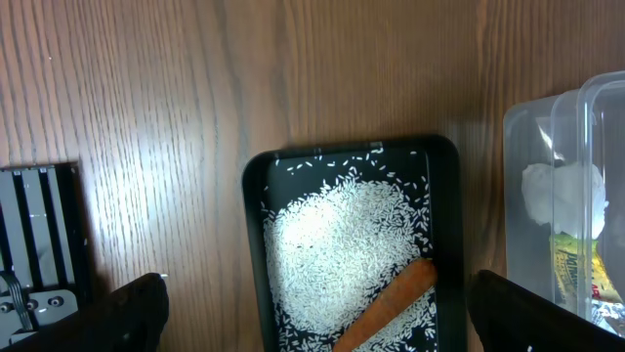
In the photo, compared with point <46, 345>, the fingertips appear higher.
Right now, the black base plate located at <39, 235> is 284 millimeters from the gripper tips.
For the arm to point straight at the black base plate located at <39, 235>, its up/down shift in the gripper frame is 87 millimeters down.
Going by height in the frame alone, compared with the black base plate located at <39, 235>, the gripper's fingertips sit lower.
